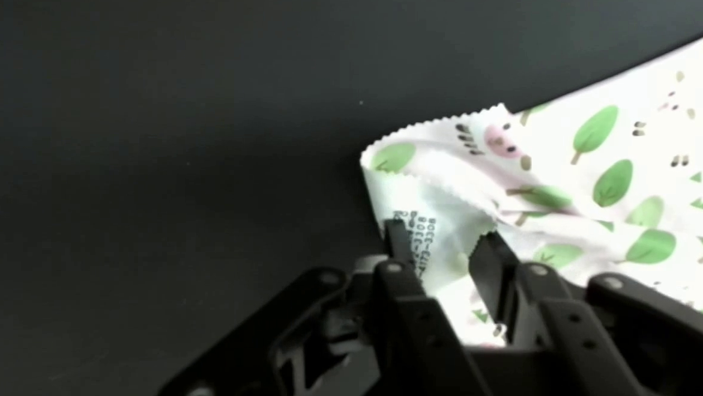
[request] In three-dimensional space, how far apart are the spot at (586, 60) and the spot at (268, 127)?
[reply] Roughly 114 millimetres.
[request] The spot at (241, 60) closer than 200 millimetres to the lens? Reply YES or NO.
[reply] YES
[request] Compare the depth of the spot at (40, 181) and the spot at (586, 60); which is closer to the camera?
[reply] I'd say the spot at (586, 60).
